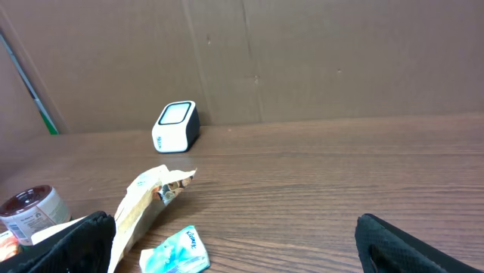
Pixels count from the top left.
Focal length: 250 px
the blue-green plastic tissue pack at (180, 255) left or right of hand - left
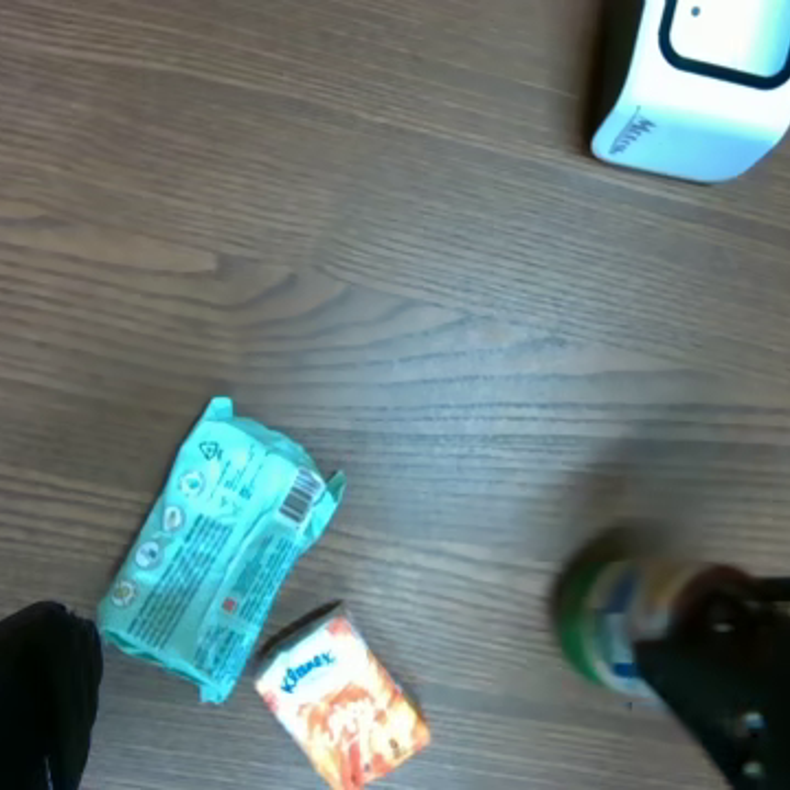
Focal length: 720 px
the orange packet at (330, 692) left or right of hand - left
